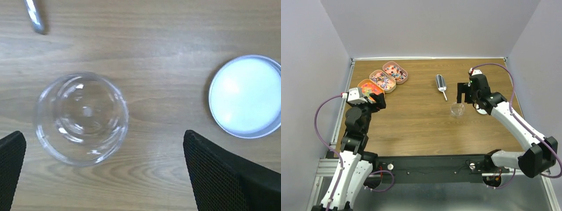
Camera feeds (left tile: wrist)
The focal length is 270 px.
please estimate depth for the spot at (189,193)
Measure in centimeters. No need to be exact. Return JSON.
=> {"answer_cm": 31}
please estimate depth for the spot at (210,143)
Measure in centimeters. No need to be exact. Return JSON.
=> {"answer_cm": 12}
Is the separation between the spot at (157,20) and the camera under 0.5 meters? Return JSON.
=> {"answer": true}
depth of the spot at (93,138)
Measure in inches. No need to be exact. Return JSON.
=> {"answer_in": 12}
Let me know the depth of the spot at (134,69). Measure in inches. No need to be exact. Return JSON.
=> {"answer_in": 11}
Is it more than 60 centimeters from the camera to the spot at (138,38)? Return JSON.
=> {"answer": false}
